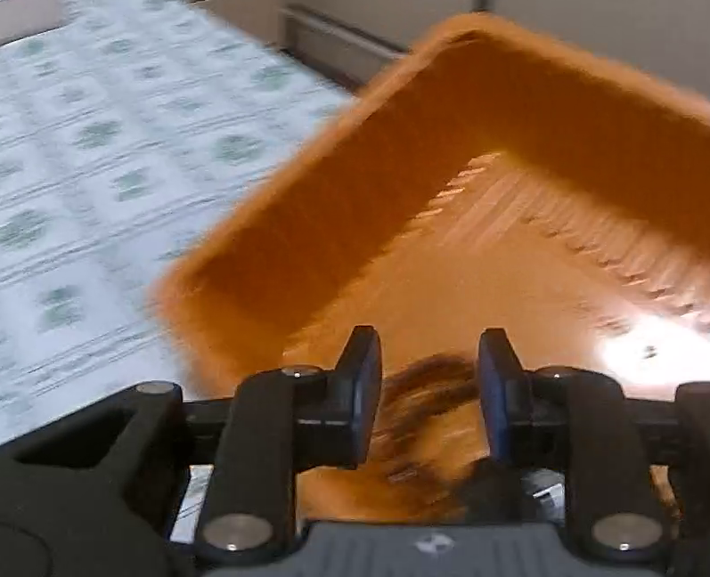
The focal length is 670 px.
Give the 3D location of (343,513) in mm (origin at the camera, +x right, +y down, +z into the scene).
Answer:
(-5, 72, 203)

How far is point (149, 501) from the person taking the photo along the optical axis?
0.080 metres

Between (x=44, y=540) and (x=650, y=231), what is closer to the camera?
(x=44, y=540)

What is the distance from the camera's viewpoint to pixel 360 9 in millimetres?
1726

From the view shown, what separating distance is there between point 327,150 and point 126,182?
8.68 inches

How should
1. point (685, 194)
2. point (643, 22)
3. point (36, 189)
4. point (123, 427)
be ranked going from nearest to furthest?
point (123, 427), point (685, 194), point (36, 189), point (643, 22)

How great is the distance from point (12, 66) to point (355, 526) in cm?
74.7

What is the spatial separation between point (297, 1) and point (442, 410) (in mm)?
1964

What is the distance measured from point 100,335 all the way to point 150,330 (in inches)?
1.12

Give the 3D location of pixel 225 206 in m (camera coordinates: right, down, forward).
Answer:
(-0.085, -0.052, 0.429)

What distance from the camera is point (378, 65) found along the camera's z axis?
1.730 meters

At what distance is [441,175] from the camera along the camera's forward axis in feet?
1.078

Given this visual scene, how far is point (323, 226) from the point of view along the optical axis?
0.308m

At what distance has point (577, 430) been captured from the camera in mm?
84

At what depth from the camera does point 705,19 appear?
972mm

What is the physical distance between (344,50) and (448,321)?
1.682 m

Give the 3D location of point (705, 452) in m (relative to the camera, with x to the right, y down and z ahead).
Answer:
(0.044, 0.023, 0.076)

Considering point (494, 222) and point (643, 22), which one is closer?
point (494, 222)

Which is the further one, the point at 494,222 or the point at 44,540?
the point at 494,222

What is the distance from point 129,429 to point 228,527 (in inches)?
1.07

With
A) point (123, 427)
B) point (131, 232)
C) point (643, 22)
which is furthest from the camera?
point (643, 22)

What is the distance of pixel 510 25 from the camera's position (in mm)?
287

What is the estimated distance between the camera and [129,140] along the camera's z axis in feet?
1.660
